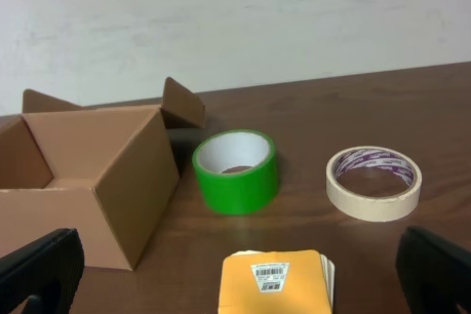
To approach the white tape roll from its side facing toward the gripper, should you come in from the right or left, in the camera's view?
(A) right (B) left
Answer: B
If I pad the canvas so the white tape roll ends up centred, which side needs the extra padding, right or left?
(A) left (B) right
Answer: B
